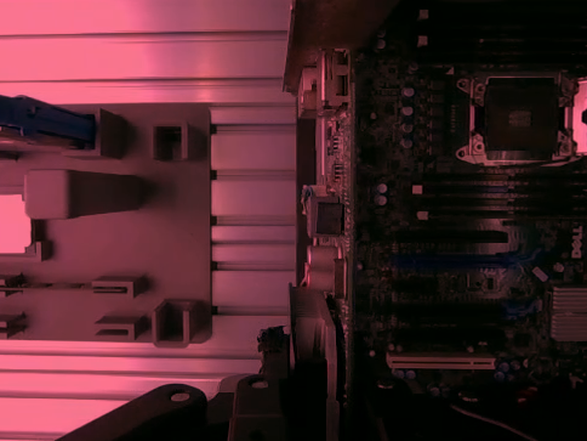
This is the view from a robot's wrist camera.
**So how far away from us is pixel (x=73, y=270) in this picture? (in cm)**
Approximately 42.0 centimetres.

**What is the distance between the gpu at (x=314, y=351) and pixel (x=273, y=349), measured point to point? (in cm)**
1.2 centimetres

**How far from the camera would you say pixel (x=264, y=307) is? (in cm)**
I'd say 42.3 centimetres.

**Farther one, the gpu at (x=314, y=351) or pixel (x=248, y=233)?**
The more distant is pixel (x=248, y=233).

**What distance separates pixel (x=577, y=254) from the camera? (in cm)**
Roughly 39.2 centimetres.

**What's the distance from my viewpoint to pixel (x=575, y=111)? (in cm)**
37.6 centimetres.

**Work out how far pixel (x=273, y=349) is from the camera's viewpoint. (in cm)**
I'd estimate 13.5 centimetres.

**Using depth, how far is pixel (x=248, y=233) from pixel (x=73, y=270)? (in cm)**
I'd say 15.9 centimetres.

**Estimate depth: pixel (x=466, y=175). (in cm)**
Maybe 38.9 centimetres.

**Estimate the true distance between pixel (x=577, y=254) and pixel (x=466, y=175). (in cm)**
Looks like 11.2 centimetres.

